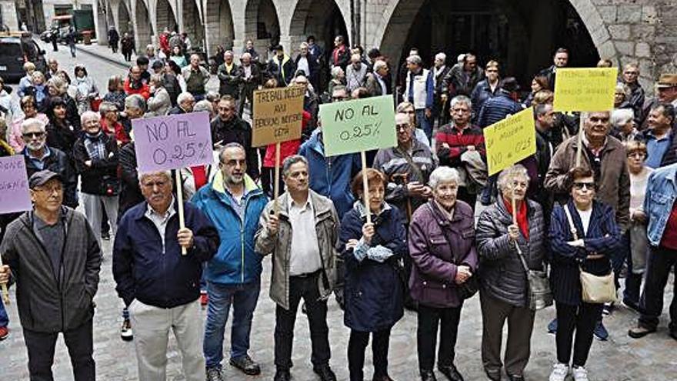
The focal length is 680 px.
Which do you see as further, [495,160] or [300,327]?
[300,327]

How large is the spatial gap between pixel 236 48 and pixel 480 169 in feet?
63.5

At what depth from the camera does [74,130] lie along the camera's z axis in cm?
862

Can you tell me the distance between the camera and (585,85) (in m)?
5.39

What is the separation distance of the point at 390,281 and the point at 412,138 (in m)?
1.77

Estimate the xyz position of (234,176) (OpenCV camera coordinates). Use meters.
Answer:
(-0.76, -0.10, 4.96)

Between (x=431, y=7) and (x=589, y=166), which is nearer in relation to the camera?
(x=589, y=166)

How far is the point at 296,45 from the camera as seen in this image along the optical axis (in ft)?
68.1

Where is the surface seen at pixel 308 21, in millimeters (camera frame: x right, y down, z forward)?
(-912, -5185, 21078)

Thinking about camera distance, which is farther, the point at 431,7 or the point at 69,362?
the point at 431,7

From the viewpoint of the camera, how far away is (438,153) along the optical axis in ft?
20.6

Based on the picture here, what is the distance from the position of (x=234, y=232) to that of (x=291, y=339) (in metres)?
0.94

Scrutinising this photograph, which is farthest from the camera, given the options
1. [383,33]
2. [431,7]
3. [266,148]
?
[431,7]

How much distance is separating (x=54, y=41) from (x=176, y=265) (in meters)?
42.7

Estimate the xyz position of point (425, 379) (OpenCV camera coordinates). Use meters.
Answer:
(0.65, 1.43, 5.18)

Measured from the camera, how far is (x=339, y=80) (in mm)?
10594

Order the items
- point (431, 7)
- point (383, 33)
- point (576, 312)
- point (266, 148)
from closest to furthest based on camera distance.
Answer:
point (576, 312)
point (266, 148)
point (383, 33)
point (431, 7)

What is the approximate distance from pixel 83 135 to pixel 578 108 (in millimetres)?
4584

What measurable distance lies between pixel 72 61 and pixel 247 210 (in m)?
33.9

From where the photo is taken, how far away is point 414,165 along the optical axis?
233 inches

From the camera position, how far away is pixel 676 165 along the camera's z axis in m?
5.52

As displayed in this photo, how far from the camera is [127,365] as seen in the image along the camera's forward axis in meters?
5.62

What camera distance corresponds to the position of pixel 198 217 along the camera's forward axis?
15.0ft
